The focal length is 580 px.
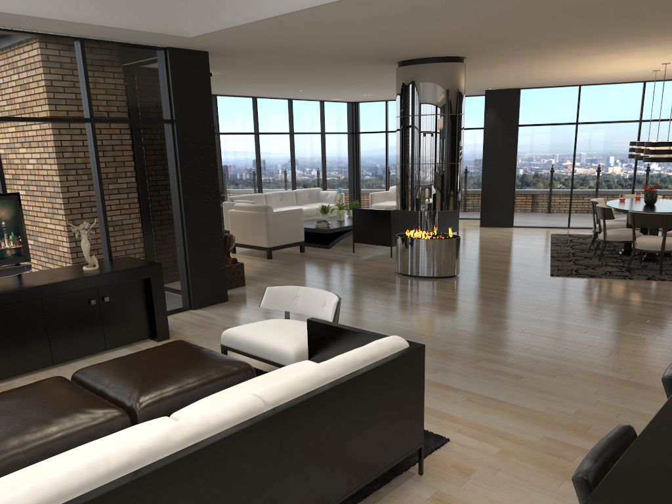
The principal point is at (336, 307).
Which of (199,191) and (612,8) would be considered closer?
(612,8)

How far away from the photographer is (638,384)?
13.8ft

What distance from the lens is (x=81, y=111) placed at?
5.36 meters

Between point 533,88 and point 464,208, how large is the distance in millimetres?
3111

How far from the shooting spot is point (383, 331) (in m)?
5.58

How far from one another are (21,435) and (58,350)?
231cm

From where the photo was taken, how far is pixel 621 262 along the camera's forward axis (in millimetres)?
8287

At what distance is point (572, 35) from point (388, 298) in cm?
330

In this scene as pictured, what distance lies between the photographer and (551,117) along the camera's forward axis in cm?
1136

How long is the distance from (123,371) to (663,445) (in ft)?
9.66

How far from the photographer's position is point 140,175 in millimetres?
5894

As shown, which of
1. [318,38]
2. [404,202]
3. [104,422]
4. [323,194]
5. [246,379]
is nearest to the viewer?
[104,422]

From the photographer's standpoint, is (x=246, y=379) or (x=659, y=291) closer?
(x=246, y=379)

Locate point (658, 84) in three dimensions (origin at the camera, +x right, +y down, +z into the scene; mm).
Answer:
(5900, -4082, 10597)

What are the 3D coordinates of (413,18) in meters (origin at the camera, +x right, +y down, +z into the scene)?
(0.64, -2.39, 4.78)

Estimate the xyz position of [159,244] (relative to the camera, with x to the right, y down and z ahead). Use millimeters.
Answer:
(-1884, -672, 6172)

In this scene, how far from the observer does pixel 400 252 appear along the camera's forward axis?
7.87 metres

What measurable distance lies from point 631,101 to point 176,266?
30.1 ft

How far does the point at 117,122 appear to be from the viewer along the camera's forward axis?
5.57 meters

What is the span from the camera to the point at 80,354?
500 centimetres

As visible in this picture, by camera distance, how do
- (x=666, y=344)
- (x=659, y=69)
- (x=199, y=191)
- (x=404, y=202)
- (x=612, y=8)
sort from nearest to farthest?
(x=612, y=8), (x=666, y=344), (x=199, y=191), (x=404, y=202), (x=659, y=69)

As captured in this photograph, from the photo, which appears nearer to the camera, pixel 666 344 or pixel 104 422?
pixel 104 422

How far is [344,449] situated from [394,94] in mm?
10680
